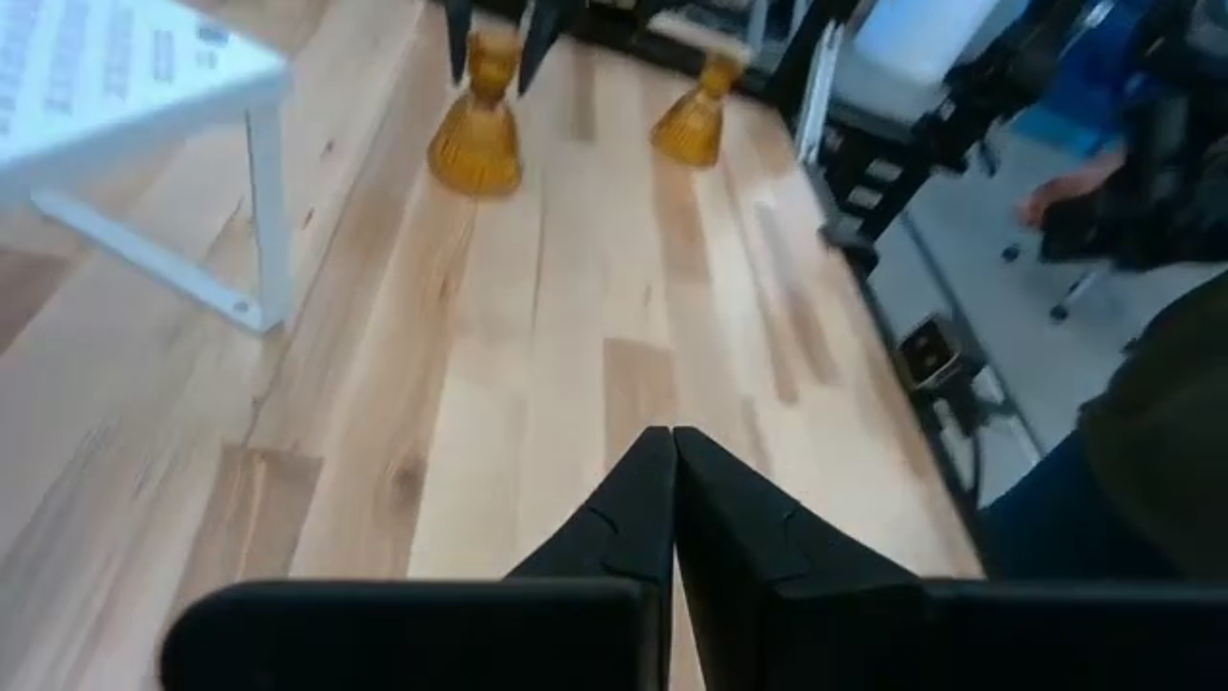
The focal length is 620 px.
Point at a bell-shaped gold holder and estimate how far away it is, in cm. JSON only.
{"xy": [687, 127], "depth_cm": 57.4}
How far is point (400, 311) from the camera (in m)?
0.35
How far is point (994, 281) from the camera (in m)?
2.72
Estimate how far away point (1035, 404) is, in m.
2.18
